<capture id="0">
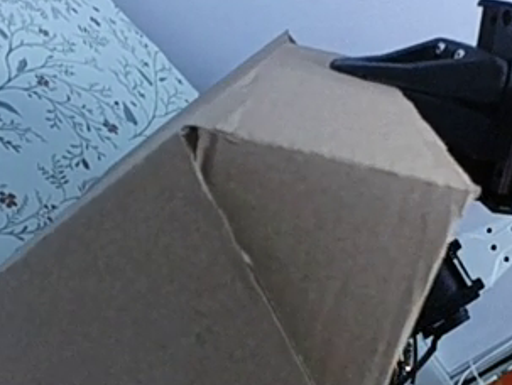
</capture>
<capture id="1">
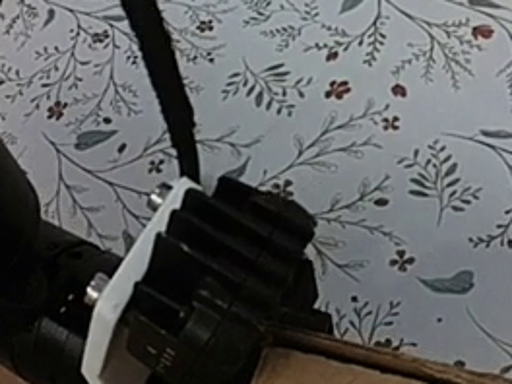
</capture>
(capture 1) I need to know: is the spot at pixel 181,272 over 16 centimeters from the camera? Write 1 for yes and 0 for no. 0
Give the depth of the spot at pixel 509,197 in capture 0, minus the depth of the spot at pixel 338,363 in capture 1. 15.3 centimeters
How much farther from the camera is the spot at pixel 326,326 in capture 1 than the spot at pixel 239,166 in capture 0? 7.5 centimeters
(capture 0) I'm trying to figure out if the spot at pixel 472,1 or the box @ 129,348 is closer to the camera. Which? the box @ 129,348
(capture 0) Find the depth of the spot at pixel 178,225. 11.5 centimeters
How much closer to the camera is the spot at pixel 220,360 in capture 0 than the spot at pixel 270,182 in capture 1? 27.7 centimeters
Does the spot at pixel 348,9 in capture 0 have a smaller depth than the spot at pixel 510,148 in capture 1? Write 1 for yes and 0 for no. 0
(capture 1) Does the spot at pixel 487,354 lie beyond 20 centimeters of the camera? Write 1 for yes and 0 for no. 1
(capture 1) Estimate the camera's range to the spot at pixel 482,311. 30.7 centimeters
